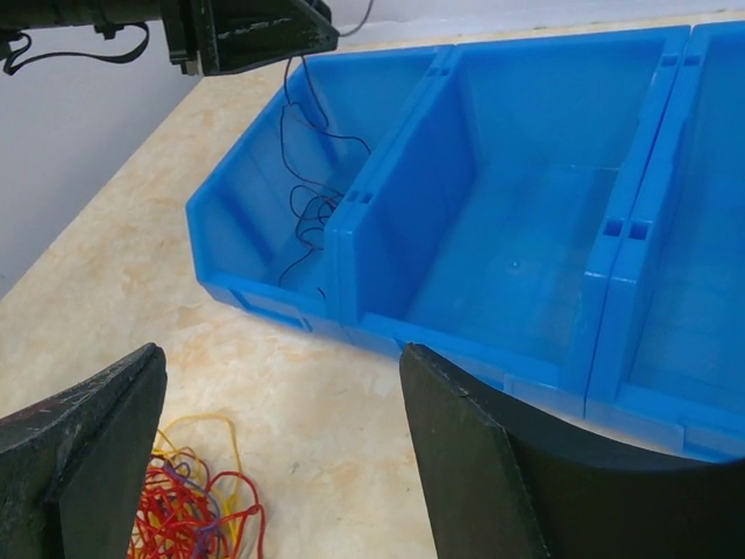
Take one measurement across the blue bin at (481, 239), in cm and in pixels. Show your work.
Real size ≈ 14.8 cm
Opposite edges: (391, 155), (625, 220)
Size in pixels = √((625 - 391)² + (220 - 155)²) = 243 px
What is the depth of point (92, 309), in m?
0.570
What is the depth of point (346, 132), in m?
0.521
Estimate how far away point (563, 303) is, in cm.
34.9
